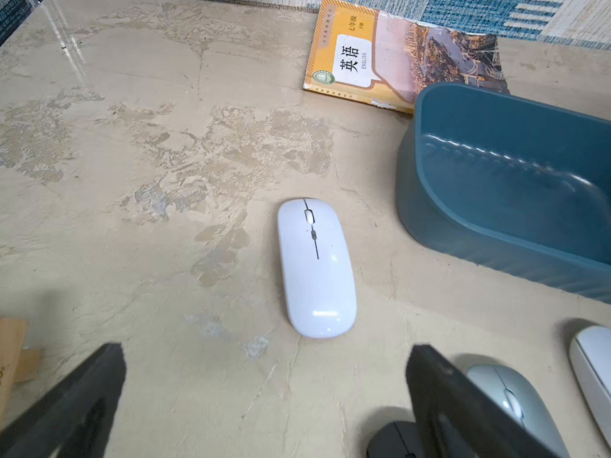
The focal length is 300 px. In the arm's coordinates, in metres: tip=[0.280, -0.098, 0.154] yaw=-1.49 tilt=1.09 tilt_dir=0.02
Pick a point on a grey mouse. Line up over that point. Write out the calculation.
Grey mouse: at (501, 382)
Where the gripper would land: (249, 388)
Gap right in the image ≈ 0.171 m
Gap up in the image ≈ 0.002 m
Image right, in the arm's axes = (cos(yaw), sin(yaw)) = (cos(-1.49), sin(-1.49)) = (0.081, -0.997)
Image up, in the arm's axes = (-sin(yaw), cos(yaw)) = (0.997, 0.081)
Move = gap right × image right + gap up × image up = 0.171 × (0.081, -0.997) + 0.002 × (0.997, 0.081) = (0.016, -0.170) m
Target = tip + move = (0.280, -0.098) + (0.016, -0.170) = (0.296, -0.268) m
Distance to move = √(0.016² + (-0.170)²) = 0.171 m
Lined up before the move (within 0.02 m)? 0.171 ≥ 0.02, so no
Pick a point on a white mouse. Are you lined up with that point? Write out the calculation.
White mouse: at (314, 250)
Where the gripper would land: (249, 388)
Gap right in the image ≈ 0.047 m
Gap up in the image ≈ 0.084 m
Image right, in the arm's axes = (cos(yaw), sin(yaw)) = (cos(-1.49), sin(-1.49)) = (0.081, -0.997)
Image up, in the arm's axes = (-sin(yaw), cos(yaw)) = (0.997, 0.081)
Move = gap right × image right + gap up × image up = 0.047 × (0.081, -0.997) + 0.084 × (0.997, 0.081) = (0.088, -0.040) m
Target = tip + move = (0.280, -0.098) + (0.088, -0.040) = (0.368, -0.138) m
Distance to move = √(0.088² + (-0.040)²) = 0.097 m
Lined up (within 0.02 m)? 0.097 ≥ 0.02, so no
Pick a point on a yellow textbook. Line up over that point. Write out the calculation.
Yellow textbook: at (379, 55)
Where the gripper would land: (249, 388)
Gap right in the image ≈ 0.162 m
Gap up in the image ≈ 0.353 m
Image right, in the arm's axes = (cos(yaw), sin(yaw)) = (cos(-1.49), sin(-1.49)) = (0.081, -0.997)
Image up, in the arm's axes = (-sin(yaw), cos(yaw)) = (0.997, 0.081)
Move = gap right × image right + gap up × image up = 0.162 × (0.081, -0.997) + 0.353 × (0.997, 0.081) = (0.365, -0.133) m
Target = tip + move = (0.280, -0.098) + (0.365, -0.133) = (0.645, -0.231) m
Distance to move = √(0.365² + (-0.133)²) = 0.388 m
Lined up before the move (within 0.02 m)? 0.388 ≥ 0.02, so no
